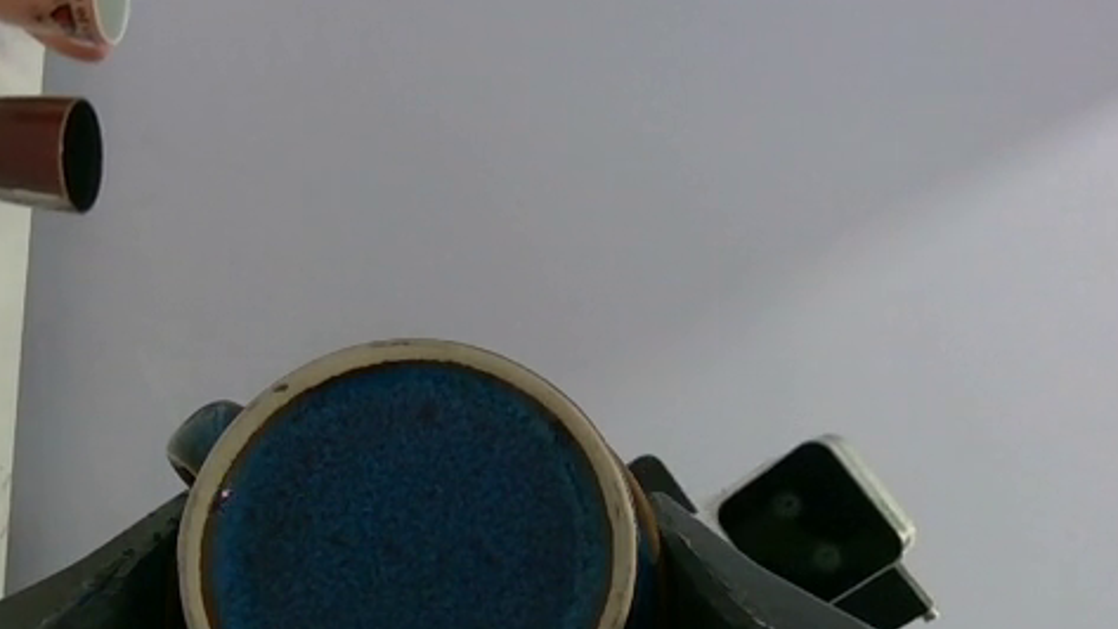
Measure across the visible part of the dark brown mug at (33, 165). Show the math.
Actual size ≈ 5.9 cm
Edges: (33, 98), (33, 206)
Apparent size = 206 − 98 = 108 px
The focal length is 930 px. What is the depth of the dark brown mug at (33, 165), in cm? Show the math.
Distance = focal length × actual size ÷ apparent size = 930 × 5.9 ÷ 108 = 50.8 cm
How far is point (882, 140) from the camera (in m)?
0.76
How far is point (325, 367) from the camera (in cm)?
11.0
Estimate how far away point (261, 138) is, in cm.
72.9
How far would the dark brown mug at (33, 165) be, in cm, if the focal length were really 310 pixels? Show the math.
Distance = focal length × actual size ÷ apparent size = 310 × 5.9 ÷ 108 = 16.9 cm
